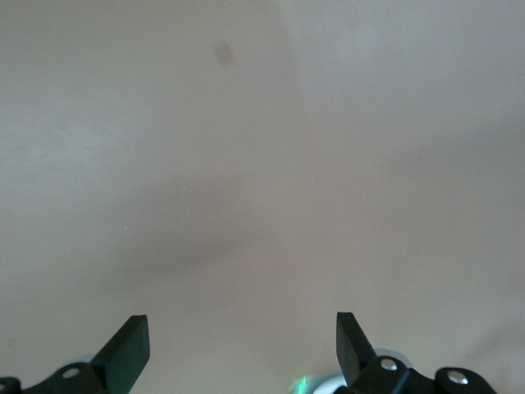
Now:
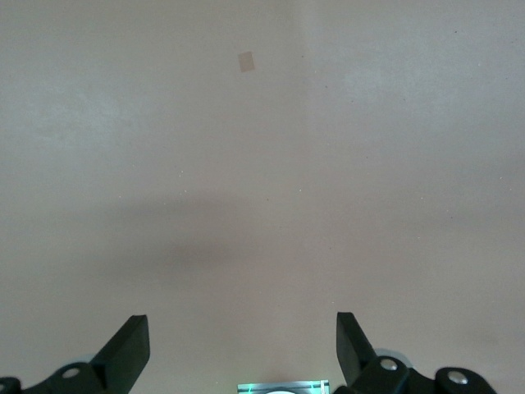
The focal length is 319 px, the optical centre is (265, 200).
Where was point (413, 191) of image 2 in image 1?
[433, 162]
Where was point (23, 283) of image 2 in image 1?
[48, 335]
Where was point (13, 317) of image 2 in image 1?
[46, 370]
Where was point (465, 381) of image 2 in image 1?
on the gripper
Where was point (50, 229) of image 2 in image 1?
[62, 276]
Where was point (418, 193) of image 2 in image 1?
[439, 162]
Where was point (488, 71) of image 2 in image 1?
[496, 15]
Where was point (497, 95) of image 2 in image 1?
[510, 39]
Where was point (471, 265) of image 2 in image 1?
[506, 226]
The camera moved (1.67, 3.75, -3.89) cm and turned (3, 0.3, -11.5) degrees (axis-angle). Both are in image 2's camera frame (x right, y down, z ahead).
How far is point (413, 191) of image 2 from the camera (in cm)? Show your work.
Match in image 1: (433, 162)
Lens distortion: small
Corrected for the turn = (433, 162) rotated by (-3, -0.3, 11.5) degrees = (433, 213)
Parallax in y = 213 - 191 = 22 px
Pixels from centre = 213 - 200 = 13 px
Depth = (focal length * move down - pixels from centre * move ahead) / parallax = (319 * 3.75 - 13 * (-3.89)) / 22 = (1196.25 - (-50.57)) / 22 = 1246.82 / 22 = 56.7 cm
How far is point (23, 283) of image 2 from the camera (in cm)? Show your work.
Match in image 1: (48, 335)
Lens distortion: small
Corrected for the turn = (48, 335) rotated by (-3, -0.3, 11.5) degrees = (16, 308)
Parallax in y = 308 - 283 = 25 px
Pixels from centre = 308 - 200 = 108 px
Depth = (focal length * move down - pixels from centre * move ahead) / parallax = (319 * 3.75 - 108 * (-3.89)) / 25 = (1196.25 - (-420.12)) / 25 = 1616.37 / 25 = 64.7 cm
